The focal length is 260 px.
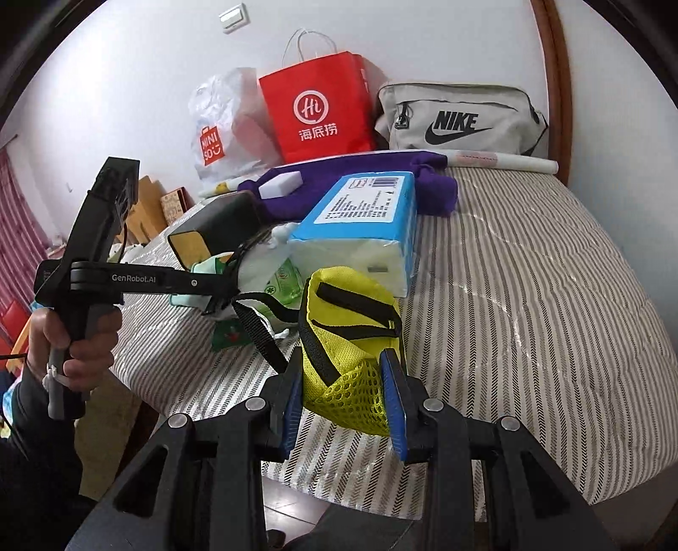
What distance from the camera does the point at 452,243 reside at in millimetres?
256

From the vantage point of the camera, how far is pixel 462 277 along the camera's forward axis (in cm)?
21.6

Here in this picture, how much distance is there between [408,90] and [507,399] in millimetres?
564

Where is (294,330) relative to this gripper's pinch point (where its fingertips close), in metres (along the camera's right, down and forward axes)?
(-0.041, -0.004, 0.074)

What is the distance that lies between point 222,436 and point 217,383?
146 mm

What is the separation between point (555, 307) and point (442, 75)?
597mm

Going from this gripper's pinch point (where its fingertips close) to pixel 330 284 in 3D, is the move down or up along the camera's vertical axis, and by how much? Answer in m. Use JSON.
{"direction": "up", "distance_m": 0.040}

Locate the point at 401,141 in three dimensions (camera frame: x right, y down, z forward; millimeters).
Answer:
(119, -308, 472)

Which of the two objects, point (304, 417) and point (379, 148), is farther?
point (379, 148)

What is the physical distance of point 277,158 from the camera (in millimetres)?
617

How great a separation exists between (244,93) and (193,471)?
2.357 feet

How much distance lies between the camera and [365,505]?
106 millimetres

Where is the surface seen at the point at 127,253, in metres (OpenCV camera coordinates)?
(-1.184, -0.194, 1.046)

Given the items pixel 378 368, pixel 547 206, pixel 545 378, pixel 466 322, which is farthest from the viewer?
pixel 547 206

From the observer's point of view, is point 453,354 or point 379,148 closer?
point 453,354

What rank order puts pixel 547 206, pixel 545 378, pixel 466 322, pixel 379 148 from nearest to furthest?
pixel 545 378
pixel 466 322
pixel 547 206
pixel 379 148

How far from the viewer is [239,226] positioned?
0.332 meters

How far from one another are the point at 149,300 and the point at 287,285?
25.8 centimetres

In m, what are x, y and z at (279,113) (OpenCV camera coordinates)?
(-0.157, -0.423, 0.512)

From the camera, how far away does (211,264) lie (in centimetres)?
25.8

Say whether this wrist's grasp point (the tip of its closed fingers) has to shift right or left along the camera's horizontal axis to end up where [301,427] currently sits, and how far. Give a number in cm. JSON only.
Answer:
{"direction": "left", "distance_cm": 2.9}

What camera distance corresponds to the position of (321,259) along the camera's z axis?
20.2cm

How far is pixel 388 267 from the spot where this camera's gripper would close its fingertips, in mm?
86

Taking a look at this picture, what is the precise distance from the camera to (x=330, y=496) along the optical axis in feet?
0.369

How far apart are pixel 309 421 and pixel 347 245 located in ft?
0.405

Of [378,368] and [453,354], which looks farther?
[453,354]

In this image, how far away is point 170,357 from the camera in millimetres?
212
